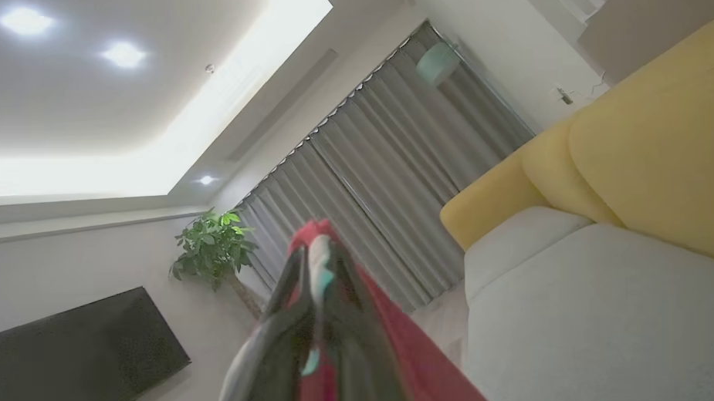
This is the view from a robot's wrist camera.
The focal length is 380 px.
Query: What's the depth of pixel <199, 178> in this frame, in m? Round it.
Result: Approx. 3.8 m.
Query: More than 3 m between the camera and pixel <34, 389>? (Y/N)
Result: N.
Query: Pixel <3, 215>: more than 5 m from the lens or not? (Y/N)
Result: N.
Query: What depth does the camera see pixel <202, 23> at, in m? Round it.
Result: Approx. 2.4 m.
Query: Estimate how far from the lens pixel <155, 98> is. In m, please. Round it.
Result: Approx. 2.7 m.
